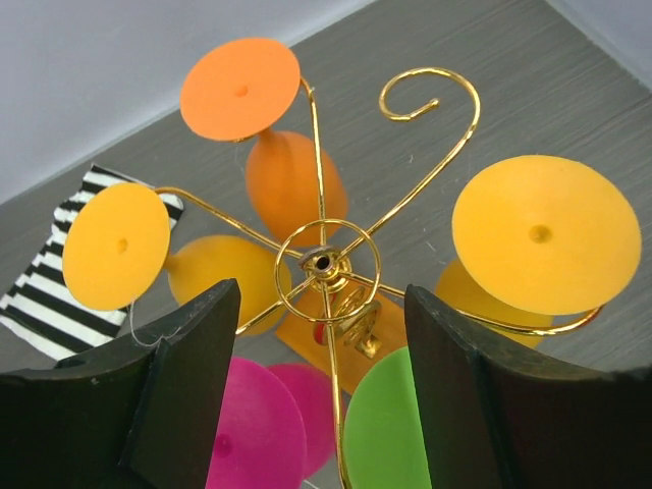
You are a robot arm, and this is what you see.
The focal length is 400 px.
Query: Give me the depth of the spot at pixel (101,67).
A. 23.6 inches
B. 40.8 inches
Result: A
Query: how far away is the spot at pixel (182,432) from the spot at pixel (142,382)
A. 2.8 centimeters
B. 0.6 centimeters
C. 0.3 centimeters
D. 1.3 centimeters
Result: A
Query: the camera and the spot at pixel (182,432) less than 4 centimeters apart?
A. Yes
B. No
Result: B
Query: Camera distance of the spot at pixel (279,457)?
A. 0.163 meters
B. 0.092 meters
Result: A
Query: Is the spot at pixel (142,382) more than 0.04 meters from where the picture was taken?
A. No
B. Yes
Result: B
